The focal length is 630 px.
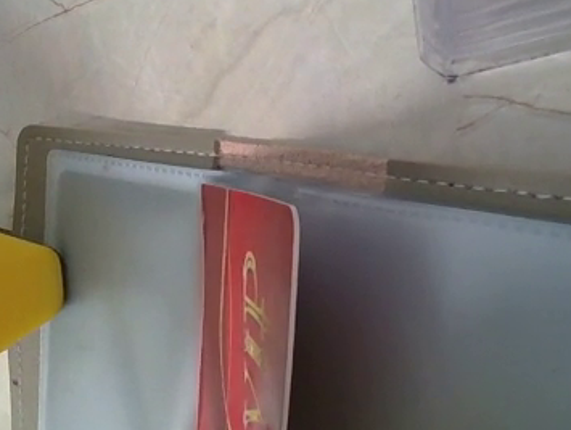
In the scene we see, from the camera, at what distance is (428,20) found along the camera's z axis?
10.4cm

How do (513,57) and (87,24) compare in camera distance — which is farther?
(87,24)

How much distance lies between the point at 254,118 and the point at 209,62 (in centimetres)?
1.6

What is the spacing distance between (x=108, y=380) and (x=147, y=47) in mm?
77

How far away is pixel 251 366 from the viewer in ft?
0.33

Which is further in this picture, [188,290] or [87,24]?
[87,24]

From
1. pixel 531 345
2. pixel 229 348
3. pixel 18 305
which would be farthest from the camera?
pixel 18 305

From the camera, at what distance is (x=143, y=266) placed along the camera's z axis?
137mm

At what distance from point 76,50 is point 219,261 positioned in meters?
0.07

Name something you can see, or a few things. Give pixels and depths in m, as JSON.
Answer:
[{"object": "red credit card", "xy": [250, 305], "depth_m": 0.104}]

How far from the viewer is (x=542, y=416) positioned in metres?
0.09

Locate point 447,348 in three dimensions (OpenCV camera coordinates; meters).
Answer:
(0.025, 0.021, 0.099)

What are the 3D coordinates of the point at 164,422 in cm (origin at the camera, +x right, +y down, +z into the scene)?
(-2.6, 4.5, 13.5)

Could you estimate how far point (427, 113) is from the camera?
0.343 ft

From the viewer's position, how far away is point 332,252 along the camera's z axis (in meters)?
0.11

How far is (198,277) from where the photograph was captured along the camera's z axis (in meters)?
0.13

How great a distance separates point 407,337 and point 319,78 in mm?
48

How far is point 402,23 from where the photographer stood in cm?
10.6
